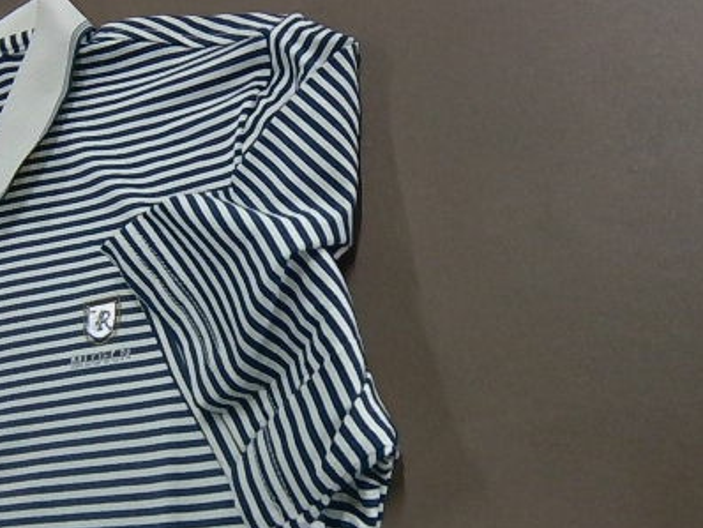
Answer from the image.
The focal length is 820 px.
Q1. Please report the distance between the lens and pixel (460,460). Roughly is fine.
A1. ~288 mm

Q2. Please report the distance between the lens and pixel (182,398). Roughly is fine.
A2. ~337 mm

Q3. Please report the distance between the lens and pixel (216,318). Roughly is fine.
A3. ~329 mm

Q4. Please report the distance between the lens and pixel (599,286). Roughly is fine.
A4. ~288 mm

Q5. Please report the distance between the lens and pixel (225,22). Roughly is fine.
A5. ~390 mm

